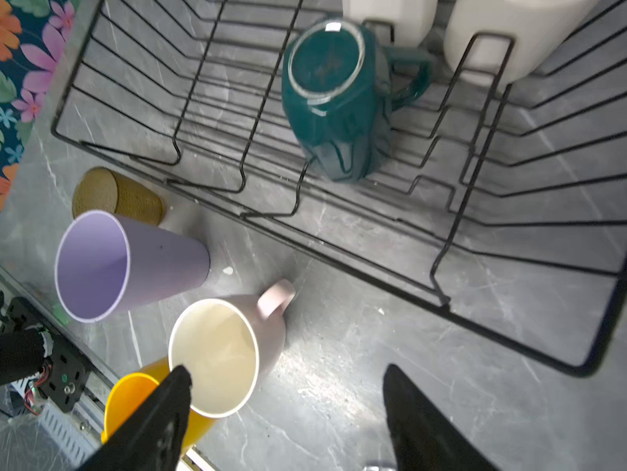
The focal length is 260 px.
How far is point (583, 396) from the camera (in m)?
0.210
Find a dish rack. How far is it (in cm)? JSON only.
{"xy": [505, 226], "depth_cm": 23.4}
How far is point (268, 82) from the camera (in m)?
0.323
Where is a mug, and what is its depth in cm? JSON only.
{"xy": [337, 105], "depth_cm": 15.9}
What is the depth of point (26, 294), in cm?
43.4
